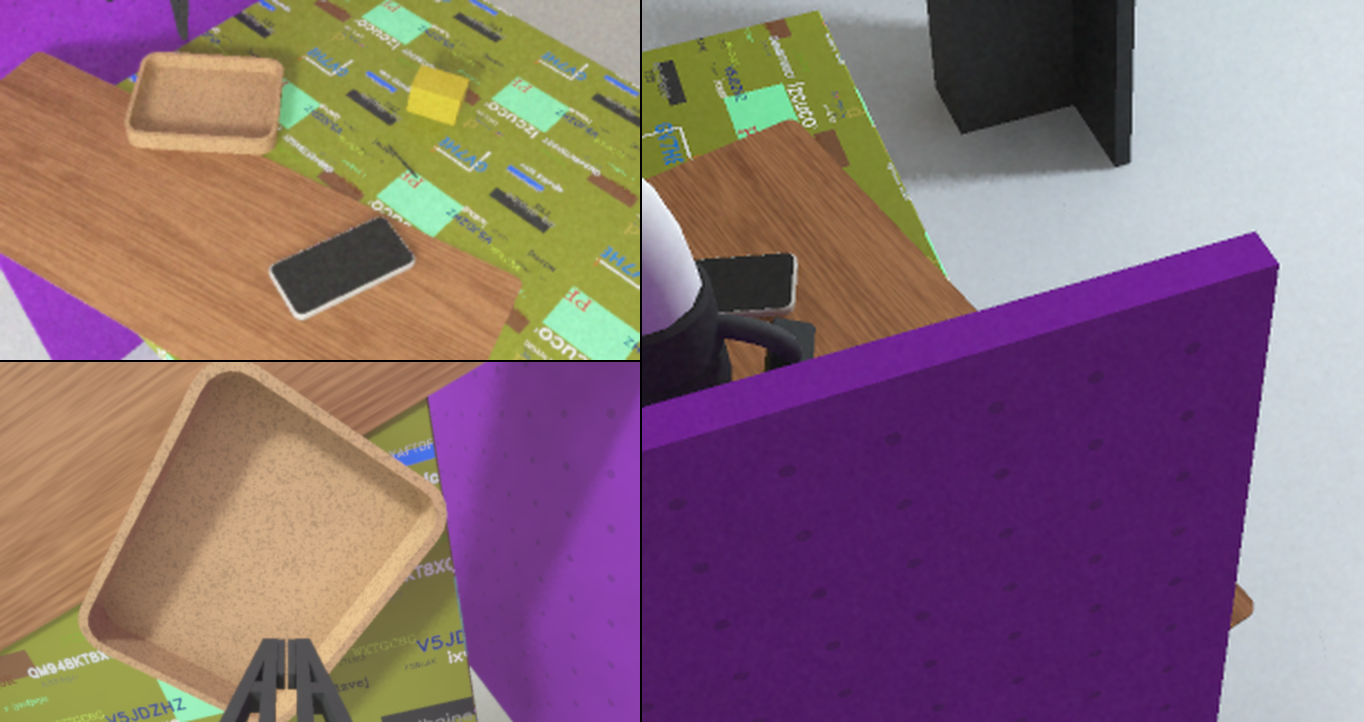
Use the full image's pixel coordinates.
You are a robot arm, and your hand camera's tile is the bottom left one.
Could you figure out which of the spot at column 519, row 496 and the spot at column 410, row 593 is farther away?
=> The spot at column 519, row 496.
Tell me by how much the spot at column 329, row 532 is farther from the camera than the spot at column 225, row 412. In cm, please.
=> 2.7 centimeters.
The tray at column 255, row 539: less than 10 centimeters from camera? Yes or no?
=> No.
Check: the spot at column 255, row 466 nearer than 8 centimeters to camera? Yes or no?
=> No.
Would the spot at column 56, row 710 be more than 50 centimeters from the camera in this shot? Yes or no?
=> No.
